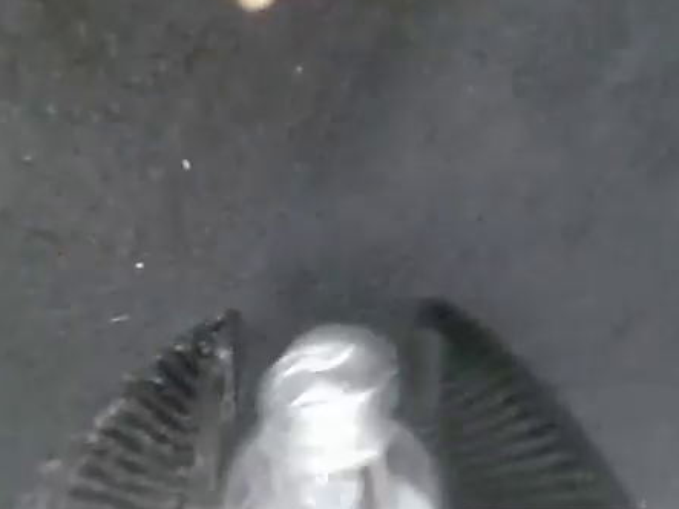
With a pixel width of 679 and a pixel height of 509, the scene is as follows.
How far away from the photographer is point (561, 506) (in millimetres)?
87

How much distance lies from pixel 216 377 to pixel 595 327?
3.60 inches

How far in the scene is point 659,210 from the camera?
0.150 metres

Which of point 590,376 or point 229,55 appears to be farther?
point 590,376

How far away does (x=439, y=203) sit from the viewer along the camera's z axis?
0.454 feet

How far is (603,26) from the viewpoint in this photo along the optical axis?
0.130 metres

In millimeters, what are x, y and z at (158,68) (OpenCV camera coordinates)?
(-31, -32, 118)

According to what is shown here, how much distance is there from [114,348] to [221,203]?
37 millimetres

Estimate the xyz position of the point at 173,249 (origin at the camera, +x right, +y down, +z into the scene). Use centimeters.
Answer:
(-3.1, -0.1, 13.2)

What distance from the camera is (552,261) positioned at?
14.9 cm

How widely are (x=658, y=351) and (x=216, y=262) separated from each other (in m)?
0.105

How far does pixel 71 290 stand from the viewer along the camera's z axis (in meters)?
0.131

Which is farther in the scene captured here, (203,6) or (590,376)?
(590,376)

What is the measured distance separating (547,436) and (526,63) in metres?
0.069

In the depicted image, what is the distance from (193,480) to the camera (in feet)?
0.311

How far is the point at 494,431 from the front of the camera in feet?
0.329

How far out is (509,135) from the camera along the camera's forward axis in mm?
135

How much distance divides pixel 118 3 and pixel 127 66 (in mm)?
10

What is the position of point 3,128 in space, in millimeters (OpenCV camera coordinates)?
(-57, -21, 117)

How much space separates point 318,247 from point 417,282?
23mm
